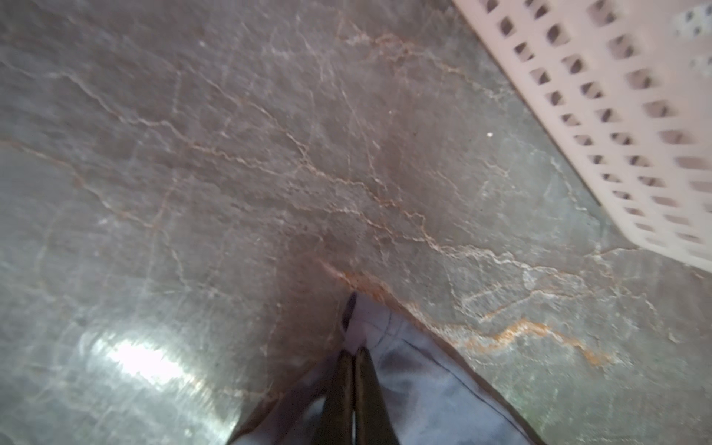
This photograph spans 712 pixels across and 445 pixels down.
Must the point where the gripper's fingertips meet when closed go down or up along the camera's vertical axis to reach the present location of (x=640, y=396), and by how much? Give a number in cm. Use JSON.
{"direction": "down", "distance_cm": 5.0}

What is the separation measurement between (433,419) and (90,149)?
16.4cm

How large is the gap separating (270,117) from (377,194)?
0.049 meters

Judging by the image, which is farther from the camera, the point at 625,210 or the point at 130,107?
the point at 625,210

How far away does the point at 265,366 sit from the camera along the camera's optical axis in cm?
9.5

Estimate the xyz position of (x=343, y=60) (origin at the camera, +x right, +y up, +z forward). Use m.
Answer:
(-0.004, 0.058, 0.097)

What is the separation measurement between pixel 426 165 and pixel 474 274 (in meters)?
0.053

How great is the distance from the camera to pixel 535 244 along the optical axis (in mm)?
125

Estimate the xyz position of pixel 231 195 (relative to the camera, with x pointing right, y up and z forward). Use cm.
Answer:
(-4.3, 0.8, 8.9)

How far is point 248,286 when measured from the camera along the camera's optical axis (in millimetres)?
92

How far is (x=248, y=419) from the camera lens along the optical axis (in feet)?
0.310

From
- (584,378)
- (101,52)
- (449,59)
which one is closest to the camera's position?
(101,52)

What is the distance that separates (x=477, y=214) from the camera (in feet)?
0.379

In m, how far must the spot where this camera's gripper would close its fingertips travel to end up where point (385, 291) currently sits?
0.030

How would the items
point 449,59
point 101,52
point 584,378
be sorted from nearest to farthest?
1. point 101,52
2. point 449,59
3. point 584,378

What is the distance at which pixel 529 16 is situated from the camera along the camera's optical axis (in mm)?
80

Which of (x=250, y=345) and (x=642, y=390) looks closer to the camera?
(x=250, y=345)

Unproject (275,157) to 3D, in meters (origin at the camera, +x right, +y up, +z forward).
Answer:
(-0.029, 0.022, 0.092)

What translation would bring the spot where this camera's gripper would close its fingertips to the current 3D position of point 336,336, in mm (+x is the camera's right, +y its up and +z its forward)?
(-6, 7, 8)

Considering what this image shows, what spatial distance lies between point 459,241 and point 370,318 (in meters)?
0.051

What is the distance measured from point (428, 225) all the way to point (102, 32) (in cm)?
12.9

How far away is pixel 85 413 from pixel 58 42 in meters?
0.110

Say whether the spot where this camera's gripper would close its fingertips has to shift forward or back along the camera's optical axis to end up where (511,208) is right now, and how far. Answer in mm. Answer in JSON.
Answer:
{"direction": "forward", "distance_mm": 26}

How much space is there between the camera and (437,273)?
11.2 cm

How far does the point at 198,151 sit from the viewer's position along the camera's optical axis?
0.086 metres

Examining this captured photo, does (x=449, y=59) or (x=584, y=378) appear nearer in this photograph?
(x=449, y=59)

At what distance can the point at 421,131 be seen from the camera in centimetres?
10.6
